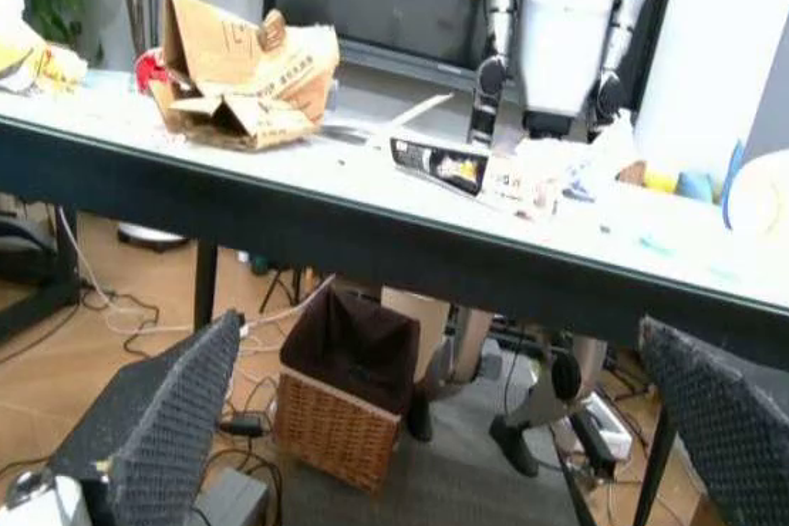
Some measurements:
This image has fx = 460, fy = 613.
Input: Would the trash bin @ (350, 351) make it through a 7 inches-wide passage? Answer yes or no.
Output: No
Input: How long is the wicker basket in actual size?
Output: Around 11.3 inches
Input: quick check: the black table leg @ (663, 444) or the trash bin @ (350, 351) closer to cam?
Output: The black table leg
